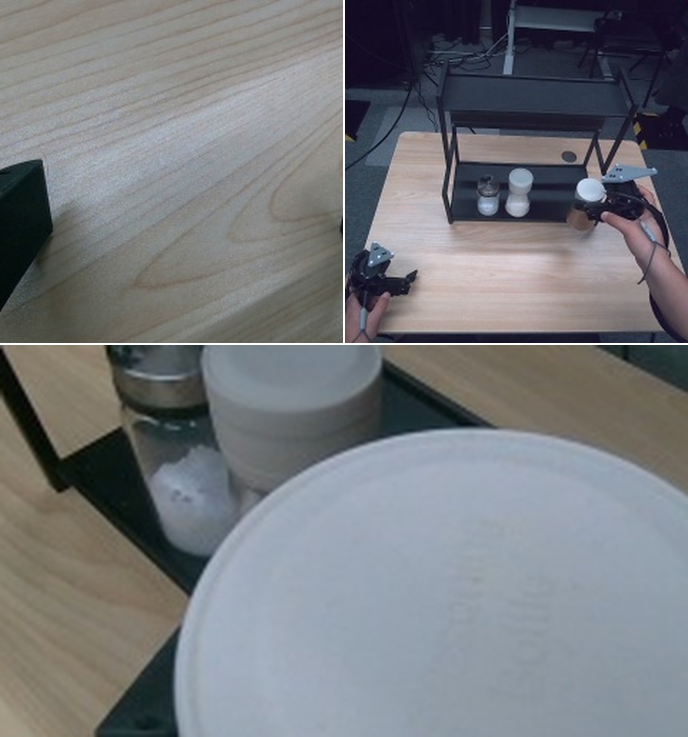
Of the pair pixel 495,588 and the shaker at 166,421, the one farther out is the shaker at 166,421.
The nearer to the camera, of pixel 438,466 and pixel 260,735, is pixel 260,735.
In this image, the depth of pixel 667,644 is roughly 7cm.
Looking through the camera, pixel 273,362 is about 22cm away.
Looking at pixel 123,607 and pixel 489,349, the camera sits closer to pixel 123,607.
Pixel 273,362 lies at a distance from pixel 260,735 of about 17cm.
